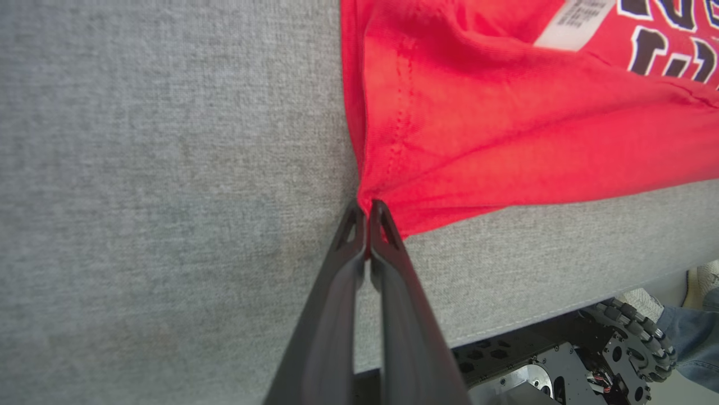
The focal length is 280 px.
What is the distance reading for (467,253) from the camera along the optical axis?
4.64 inches

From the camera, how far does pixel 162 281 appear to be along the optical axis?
0.280 feet

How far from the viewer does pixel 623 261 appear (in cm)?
15.5

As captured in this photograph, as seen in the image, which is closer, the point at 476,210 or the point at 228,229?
the point at 228,229

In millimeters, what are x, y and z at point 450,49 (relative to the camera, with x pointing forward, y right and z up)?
(105, 35, 57)

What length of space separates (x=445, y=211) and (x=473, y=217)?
0.042 ft

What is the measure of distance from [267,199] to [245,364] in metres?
0.060

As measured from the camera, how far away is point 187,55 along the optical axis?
80 mm

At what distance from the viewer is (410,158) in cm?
10.5

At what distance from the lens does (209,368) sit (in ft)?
0.308

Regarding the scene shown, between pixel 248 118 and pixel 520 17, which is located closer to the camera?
pixel 248 118

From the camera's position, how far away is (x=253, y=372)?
0.099 metres

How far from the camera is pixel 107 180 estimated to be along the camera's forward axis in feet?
0.254

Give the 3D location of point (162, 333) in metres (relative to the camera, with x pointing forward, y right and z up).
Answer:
(0.087, -0.064, -0.044)

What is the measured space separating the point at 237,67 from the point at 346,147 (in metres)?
0.042

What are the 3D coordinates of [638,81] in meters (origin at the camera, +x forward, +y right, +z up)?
(0.130, 0.139, 0.058)

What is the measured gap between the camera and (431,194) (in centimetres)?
11.0

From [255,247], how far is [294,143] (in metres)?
0.037

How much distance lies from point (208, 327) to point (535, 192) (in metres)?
0.142

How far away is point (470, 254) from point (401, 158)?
0.171 feet

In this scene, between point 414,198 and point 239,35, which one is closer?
point 239,35
